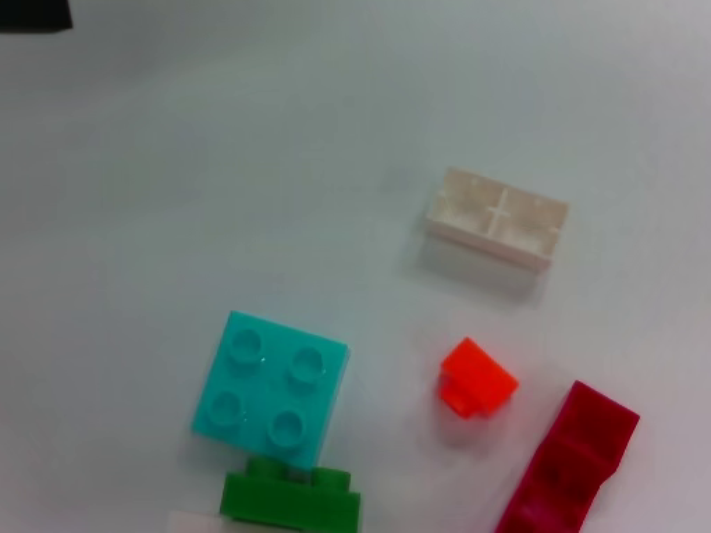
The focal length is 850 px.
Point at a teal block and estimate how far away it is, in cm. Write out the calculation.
Position in the image: (273, 380)
Edges: (251, 451), (291, 329)
Span in pixels = √((291 − 251)² + (451 − 329)²) = 128 px
Actual span ≈ 3.0 cm
Distance = focal length × actual span / span in pixels = 850 × 3.0 / 128 = 19.9 cm
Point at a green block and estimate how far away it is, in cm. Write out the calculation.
Position in the image: (260, 494)
Edges: (225, 485), (359, 506)
Span in pixels = √((359 − 225)² + (506 − 485)²) = 136 px
Actual span ≈ 3.0 cm
Distance = focal length × actual span / span in pixels = 850 × 3.0 / 136 = 18.8 cm
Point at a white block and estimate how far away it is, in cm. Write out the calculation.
Position in the image: (477, 212)
Edges: (435, 200), (557, 239)
Span in pixels = √((557 − 435)² + (239 − 200)²) = 128 px
Actual span ≈ 2.9 cm
Distance = focal length × actual span / span in pixels = 850 × 2.9 / 128 = 19.3 cm
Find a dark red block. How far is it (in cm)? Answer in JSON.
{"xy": [579, 455], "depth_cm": 18.6}
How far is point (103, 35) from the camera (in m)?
0.252
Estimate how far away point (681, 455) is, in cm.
19.2
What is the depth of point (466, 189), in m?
0.209
